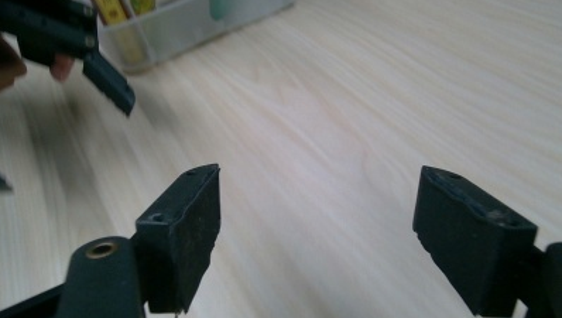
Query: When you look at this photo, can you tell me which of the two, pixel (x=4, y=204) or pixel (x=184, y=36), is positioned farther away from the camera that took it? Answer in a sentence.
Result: Of pixel (x=4, y=204) and pixel (x=184, y=36), the more distant from the viewpoint is pixel (x=184, y=36).
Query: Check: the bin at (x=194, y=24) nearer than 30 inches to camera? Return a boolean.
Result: true
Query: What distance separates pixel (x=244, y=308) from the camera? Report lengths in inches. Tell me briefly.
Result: The z-distance from the camera to pixel (x=244, y=308) is 6.3 inches.
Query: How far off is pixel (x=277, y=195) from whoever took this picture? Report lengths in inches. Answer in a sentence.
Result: The distance between the camera and pixel (x=277, y=195) comes out to 7.9 inches.
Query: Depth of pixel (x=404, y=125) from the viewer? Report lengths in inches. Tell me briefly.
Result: Pixel (x=404, y=125) has a depth from the camera of 9.1 inches.
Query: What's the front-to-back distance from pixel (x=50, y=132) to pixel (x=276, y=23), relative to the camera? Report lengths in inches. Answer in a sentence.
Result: The depth of pixel (x=276, y=23) minus the depth of pixel (x=50, y=132) comes out to 3.2 inches.
